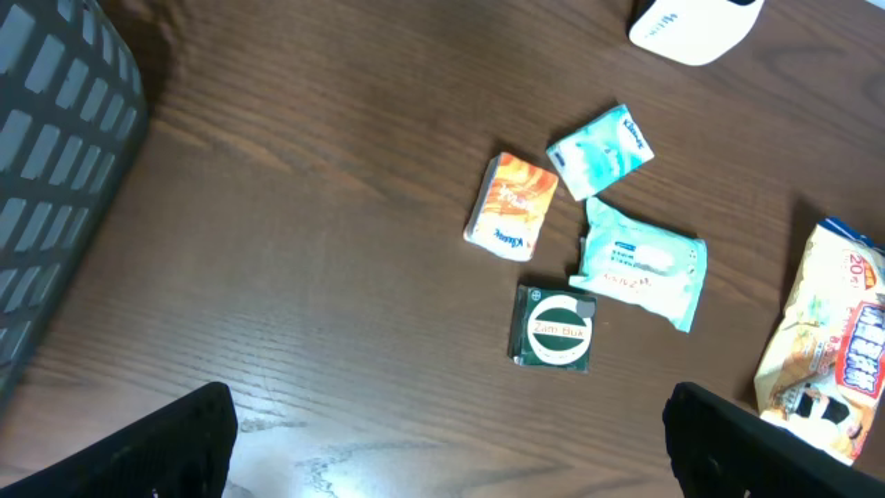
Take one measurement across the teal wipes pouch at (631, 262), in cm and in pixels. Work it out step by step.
True span ~ 10.9 cm
Opposite edges: (584, 243), (700, 289)
Span in pixels = sqrt((700 - 584)**2 + (289 - 243)**2) = 125 px
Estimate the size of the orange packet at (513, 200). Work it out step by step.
True span ~ 7.4 cm
Opposite edges: (495, 251), (527, 163)
Span in pixels = sqrt((527 - 495)**2 + (251 - 163)**2) = 94 px
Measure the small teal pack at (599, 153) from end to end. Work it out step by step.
True span ~ 7.6 cm
Opposite edges: (562, 176), (639, 130)
Span in pixels = sqrt((639 - 562)**2 + (176 - 130)**2) = 90 px
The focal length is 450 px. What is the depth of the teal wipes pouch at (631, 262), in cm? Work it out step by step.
Distance = focal length * true span / span in pixels = 450 * 10.9 / 125 = 39.2 cm
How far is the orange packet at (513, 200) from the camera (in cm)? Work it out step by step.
Distance = focal length * true span / span in pixels = 450 * 7.4 / 94 = 35.4 cm
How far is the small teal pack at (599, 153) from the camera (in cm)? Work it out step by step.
Distance = focal length * true span / span in pixels = 450 * 7.6 / 90 = 38.0 cm
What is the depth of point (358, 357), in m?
0.35
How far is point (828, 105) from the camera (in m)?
0.46
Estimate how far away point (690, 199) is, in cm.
42.0
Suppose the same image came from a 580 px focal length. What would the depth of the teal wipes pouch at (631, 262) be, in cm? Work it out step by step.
Distance = focal length * true span / span in pixels = 580 * 10.9 / 125 = 50.6 cm
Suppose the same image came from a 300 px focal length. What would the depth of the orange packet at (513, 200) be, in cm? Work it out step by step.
Distance = focal length * true span / span in pixels = 300 * 7.4 / 94 = 23.6 cm
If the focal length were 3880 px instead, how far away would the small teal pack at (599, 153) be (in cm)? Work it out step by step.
Distance = focal length * true span / span in pixels = 3880 * 7.6 / 90 = 327.6 cm
